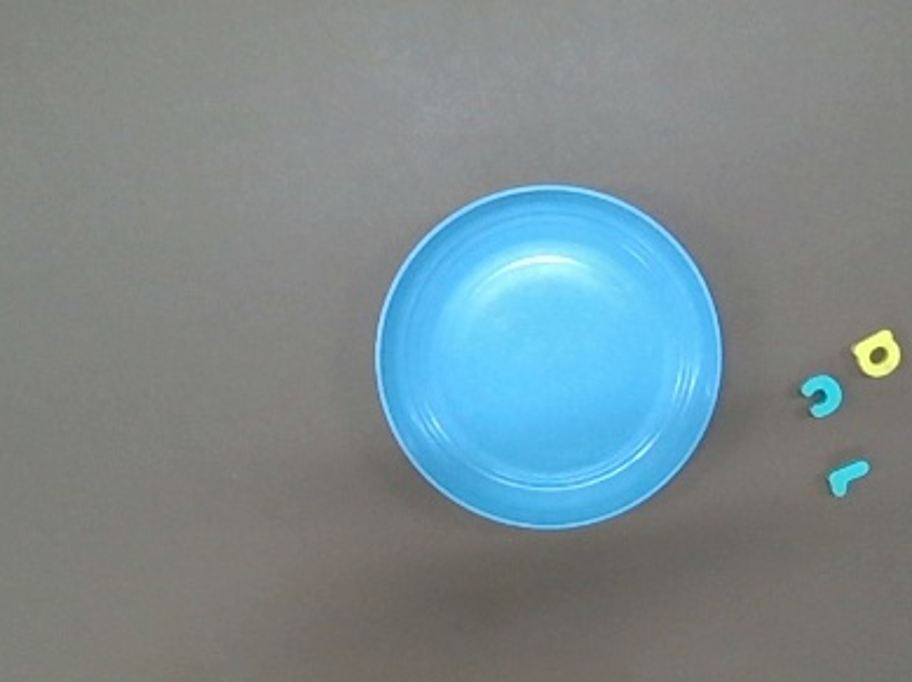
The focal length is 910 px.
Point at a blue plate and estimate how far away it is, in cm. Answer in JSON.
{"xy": [547, 326], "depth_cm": 53.6}
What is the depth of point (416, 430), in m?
0.54
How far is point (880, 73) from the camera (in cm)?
51.1
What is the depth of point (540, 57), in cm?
50.8
